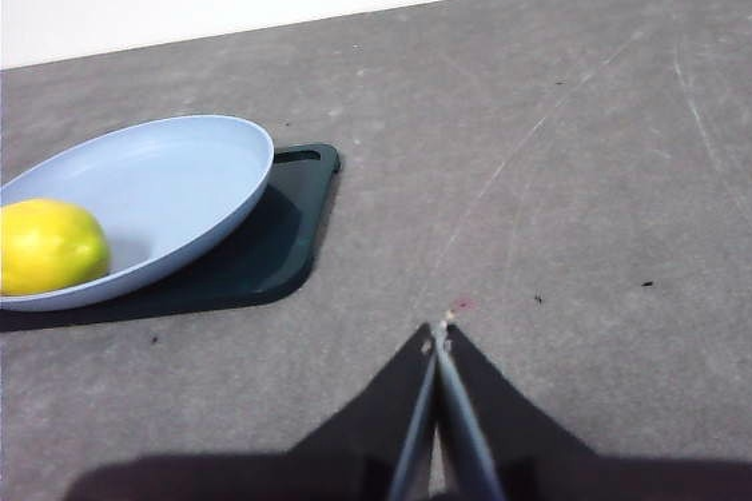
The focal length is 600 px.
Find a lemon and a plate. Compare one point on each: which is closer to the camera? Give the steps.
Lemon: at (55, 247), depth ≈ 30.5 cm
Plate: at (167, 185), depth ≈ 42.2 cm
Depths: 30.5 < 42.2
Closer: lemon
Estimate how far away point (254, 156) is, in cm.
40.8
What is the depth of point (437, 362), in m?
0.11
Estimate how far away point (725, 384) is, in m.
0.24
